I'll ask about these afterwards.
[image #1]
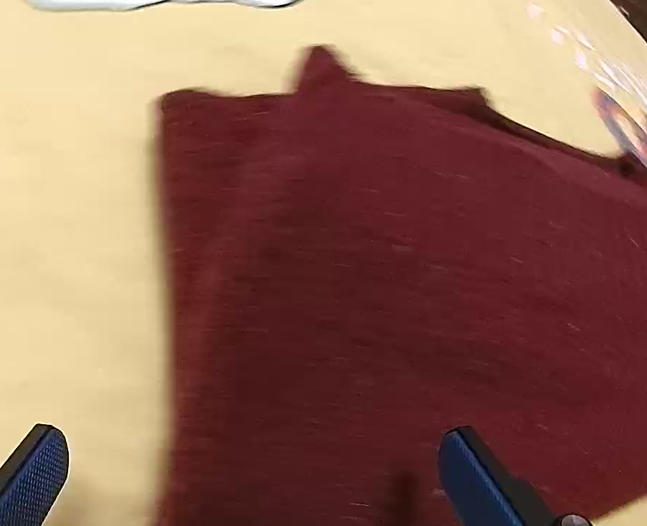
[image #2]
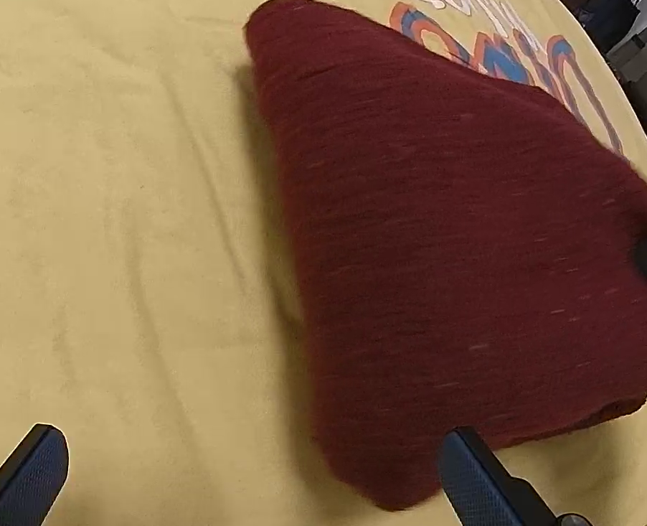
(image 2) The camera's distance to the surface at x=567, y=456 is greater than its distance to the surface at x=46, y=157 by 71 millimeters.
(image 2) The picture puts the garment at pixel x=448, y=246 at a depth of 169 millimeters.
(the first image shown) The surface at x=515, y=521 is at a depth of 72 millimeters.
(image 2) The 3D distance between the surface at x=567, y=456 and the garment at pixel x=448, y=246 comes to 201 millimeters.
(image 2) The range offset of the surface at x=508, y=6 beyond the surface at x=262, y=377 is 295 millimeters.
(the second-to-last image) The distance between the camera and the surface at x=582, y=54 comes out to 441 millimeters.
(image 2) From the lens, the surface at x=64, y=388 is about 153 millimeters away.
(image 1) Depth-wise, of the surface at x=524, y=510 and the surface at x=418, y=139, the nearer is the surface at x=524, y=510.
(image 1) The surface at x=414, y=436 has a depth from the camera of 174 millimeters.
